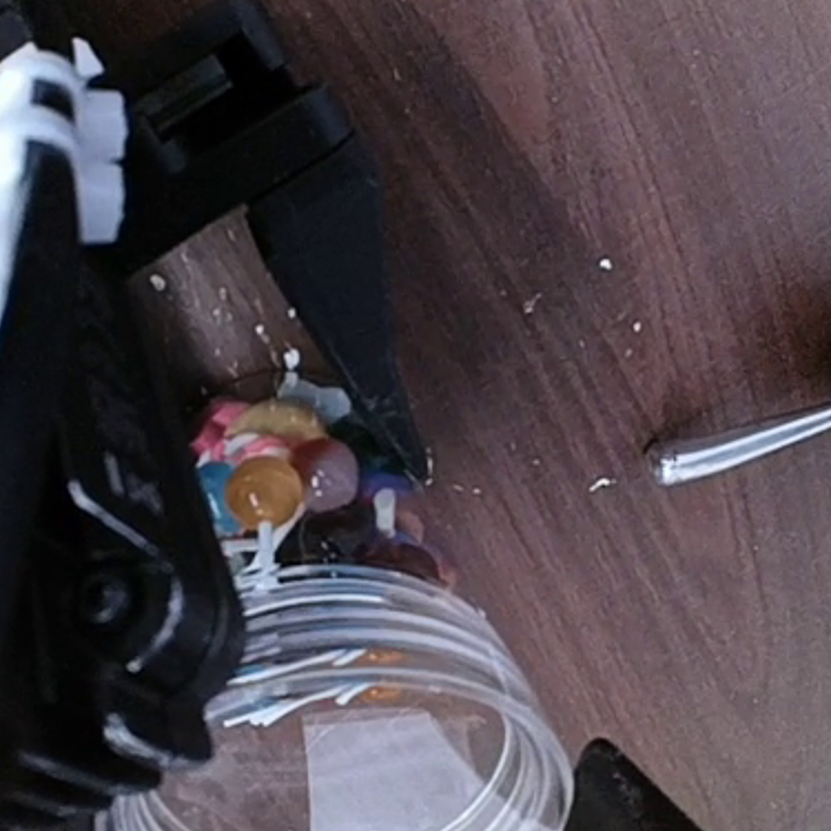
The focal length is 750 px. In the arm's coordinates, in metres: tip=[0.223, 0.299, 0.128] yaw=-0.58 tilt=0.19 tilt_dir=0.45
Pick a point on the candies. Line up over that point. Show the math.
Candies: at (271, 490)
Where the gripper would land: (288, 479)
Error right in the image ≈ -0.006 m
Error up in the image ≈ 0.024 m
Image right, in the arm's axes = (cos(yaw), sin(yaw)) = (cos(-0.58), sin(-0.58)) = (0.836, -0.548)
Image up, in the arm's axes = (-sin(yaw), cos(yaw)) = (0.548, 0.836)
Move = error right · image right + error up · image up = -0.006 · (0.836, -0.548) + 0.024 · (0.548, 0.836) = (0.008, 0.023) m
Goal = tip + move = (0.223, 0.299) + (0.008, 0.023) = (0.231, 0.322) m
Length of the move = √(0.008² + 0.023²) = 0.024 m
Lined up before moving (within 0.02 m)? 0.024 ≥ 0.02, so no
